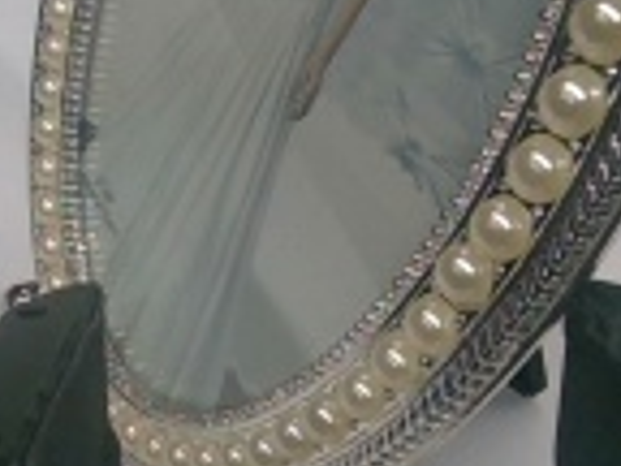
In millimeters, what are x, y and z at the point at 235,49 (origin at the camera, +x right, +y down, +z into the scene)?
(-12, -29, 149)

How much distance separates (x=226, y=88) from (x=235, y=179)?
0.047ft

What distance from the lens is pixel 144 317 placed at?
0.164 metres

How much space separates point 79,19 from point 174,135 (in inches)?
1.28

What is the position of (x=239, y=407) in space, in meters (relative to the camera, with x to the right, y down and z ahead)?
(-0.012, 0.028, 0.150)

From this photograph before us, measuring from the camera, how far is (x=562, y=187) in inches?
4.41

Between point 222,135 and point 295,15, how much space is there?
23mm

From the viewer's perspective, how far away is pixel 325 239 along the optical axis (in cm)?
13.9

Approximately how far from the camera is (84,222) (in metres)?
0.174

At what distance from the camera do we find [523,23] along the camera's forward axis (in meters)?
0.118

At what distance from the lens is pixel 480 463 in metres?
0.207

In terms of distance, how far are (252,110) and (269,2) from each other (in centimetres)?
1.6

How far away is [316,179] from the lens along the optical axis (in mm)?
140

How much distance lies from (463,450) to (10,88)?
0.157m

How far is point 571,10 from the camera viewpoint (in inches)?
4.27

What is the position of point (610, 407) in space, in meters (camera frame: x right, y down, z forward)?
(0.028, 0.016, 0.088)

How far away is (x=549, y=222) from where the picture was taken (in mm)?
109
